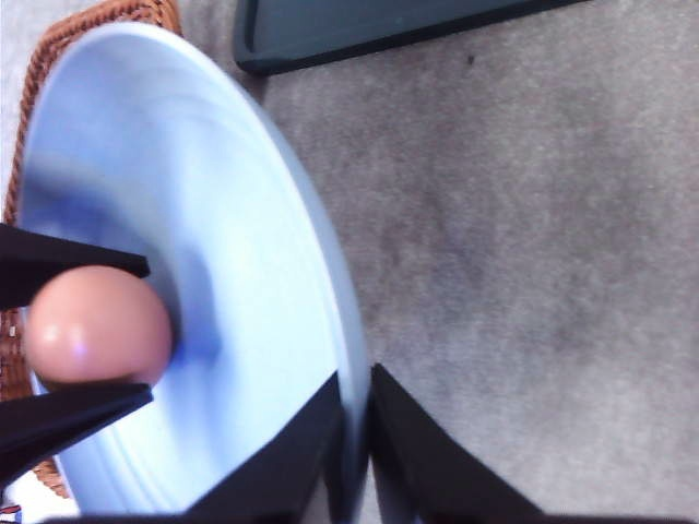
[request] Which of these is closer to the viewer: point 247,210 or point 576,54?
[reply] Point 247,210.
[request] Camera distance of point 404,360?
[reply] 22.2 cm.
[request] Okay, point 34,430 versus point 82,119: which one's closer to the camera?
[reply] Point 34,430.
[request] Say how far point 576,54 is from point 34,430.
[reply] 21.8 cm.
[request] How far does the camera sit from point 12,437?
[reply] 12.7 cm.
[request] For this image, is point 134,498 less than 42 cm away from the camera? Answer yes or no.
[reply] Yes.
